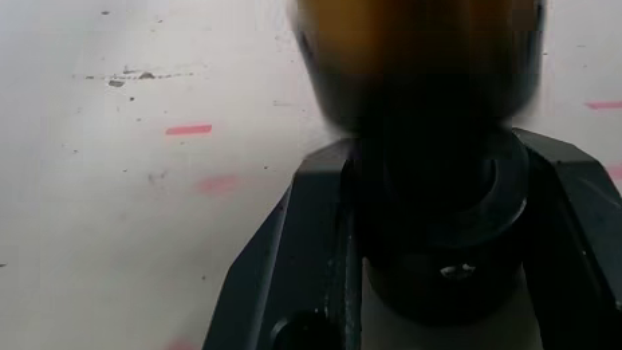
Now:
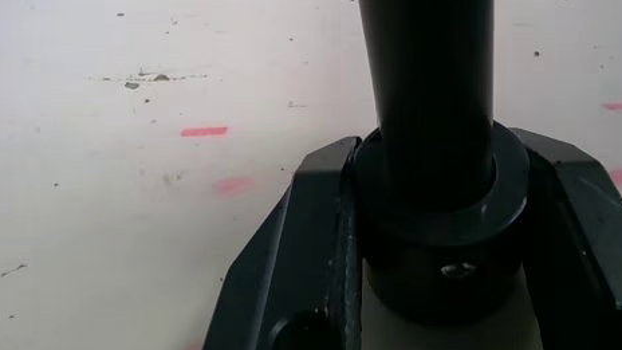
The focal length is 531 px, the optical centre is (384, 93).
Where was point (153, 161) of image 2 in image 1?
[137, 160]
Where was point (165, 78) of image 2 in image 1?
[150, 76]
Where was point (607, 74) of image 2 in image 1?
[592, 74]
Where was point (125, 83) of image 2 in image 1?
[109, 81]
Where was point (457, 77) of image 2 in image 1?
moved
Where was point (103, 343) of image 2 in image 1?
[83, 343]
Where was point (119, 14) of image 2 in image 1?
[104, 12]
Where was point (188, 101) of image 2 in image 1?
[173, 99]
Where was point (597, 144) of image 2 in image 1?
[581, 143]
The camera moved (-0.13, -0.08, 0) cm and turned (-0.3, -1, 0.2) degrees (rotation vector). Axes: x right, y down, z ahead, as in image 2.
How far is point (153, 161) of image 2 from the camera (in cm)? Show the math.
Same point in image 1: (137, 160)
Lens distortion: small
Without the rotation = (137, 160) rotated by (0.3, 1, -0.2) degrees = (149, 157)
Parallax in x = 149 − 153 = -4 px, too small to triangulate
Estimated depth ≈ 11.7 cm
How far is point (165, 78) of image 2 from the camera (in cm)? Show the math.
Same point in image 1: (150, 76)
Lens distortion: small
Without the rotation = (150, 76) rotated by (0.3, 1, -0.2) degrees = (161, 74)
Parallax in x = 161 − 165 = -4 px, too small to triangulate
Estimated depth ≈ 13.8 cm
